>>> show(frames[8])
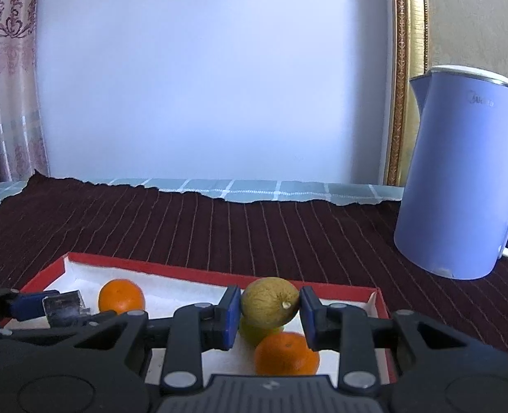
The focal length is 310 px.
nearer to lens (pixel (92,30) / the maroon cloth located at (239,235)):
maroon cloth located at (239,235)
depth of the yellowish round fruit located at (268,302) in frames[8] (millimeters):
127
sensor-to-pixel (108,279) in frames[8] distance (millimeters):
284
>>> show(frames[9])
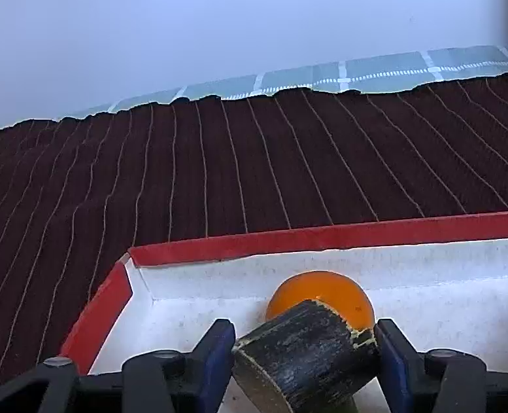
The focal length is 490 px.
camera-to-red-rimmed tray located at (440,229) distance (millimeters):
204
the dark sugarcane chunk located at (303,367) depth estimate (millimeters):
126
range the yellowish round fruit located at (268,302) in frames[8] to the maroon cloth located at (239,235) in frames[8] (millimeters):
269
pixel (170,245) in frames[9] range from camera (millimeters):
229
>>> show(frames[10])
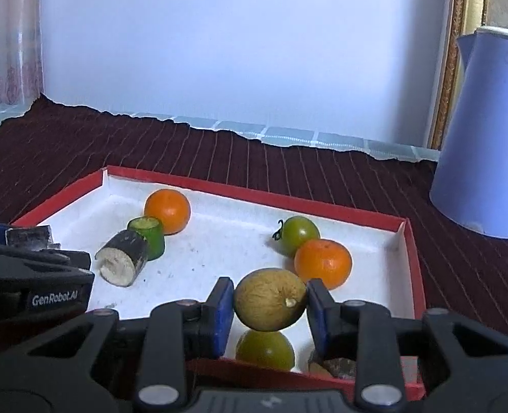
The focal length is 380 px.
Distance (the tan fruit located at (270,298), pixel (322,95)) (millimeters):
809
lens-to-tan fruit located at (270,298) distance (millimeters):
129
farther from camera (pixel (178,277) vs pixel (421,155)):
pixel (421,155)
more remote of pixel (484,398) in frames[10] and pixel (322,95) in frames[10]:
pixel (322,95) in frames[10]
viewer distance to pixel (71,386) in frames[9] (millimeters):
87
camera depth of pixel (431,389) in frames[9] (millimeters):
93
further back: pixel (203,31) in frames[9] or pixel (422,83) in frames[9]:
pixel (203,31) in frames[9]
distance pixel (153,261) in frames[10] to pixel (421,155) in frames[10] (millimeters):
510
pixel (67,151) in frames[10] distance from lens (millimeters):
516
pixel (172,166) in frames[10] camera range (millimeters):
494
